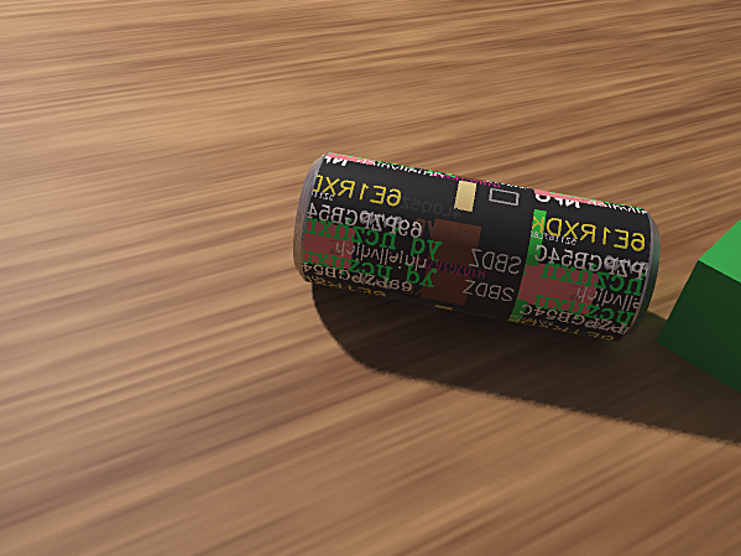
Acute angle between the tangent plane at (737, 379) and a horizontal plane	90°
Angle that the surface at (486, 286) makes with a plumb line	6°
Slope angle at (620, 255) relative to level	38°
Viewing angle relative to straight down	49°
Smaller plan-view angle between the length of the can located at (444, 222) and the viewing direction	82°
